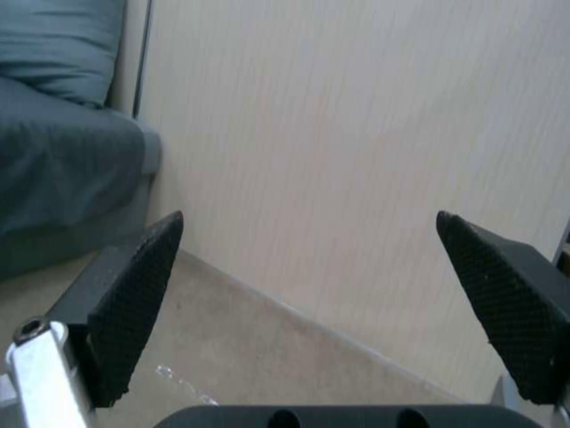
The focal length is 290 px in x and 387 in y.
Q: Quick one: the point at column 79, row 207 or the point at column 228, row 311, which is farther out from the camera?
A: The point at column 228, row 311.
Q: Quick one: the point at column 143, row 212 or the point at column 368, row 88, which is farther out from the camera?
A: The point at column 143, row 212.
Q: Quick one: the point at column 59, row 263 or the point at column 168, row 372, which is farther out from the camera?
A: The point at column 59, row 263.
